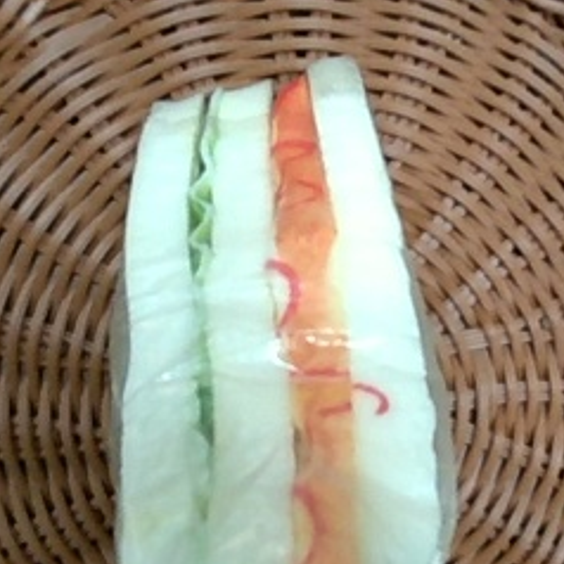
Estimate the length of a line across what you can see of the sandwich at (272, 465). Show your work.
Real size ≈ 5.2 cm
Opposite edges: (119, 465), (453, 465)
Size in pixels = 453 - 119 = 334 px
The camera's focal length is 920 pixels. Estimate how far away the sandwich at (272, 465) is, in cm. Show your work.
Depth = focal length * real size / size in pixels = 920 * 5.2 / 334 = 14.3 cm
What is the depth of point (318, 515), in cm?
13.6
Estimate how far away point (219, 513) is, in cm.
13.7
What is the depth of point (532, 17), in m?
0.22
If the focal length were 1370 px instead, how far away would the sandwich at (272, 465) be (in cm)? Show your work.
Depth = focal length * real size / size in pixels = 1370 * 5.2 / 334 = 21.3 cm
